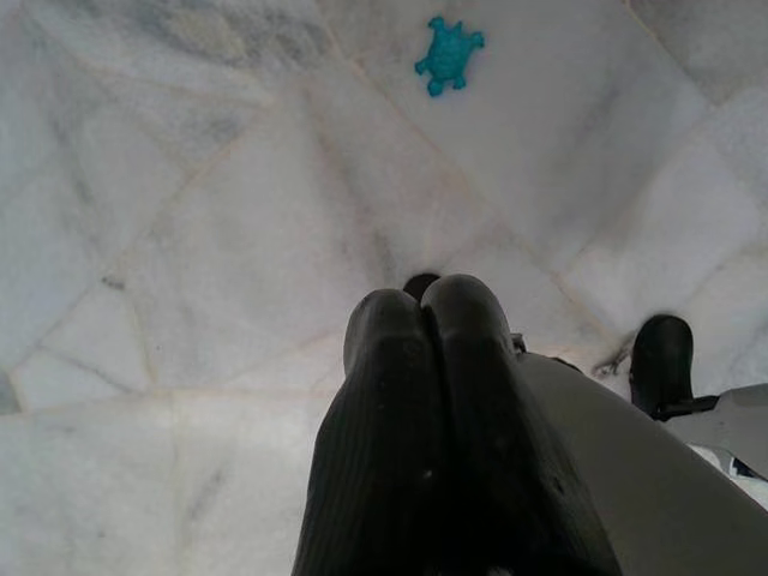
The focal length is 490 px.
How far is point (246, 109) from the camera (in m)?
0.612
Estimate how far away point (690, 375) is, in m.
0.610
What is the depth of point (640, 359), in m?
0.619
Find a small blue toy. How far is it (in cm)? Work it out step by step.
Location: (447, 54)
Endpoints: (429, 92), (461, 22)
Apparent span = √((461 - 429)² + (92 - 22)²) = 77 px
True span ≈ 8.9 cm
Depth = focal length · true span / apparent span = 490 · 8.9 / 77 = 56.6 cm
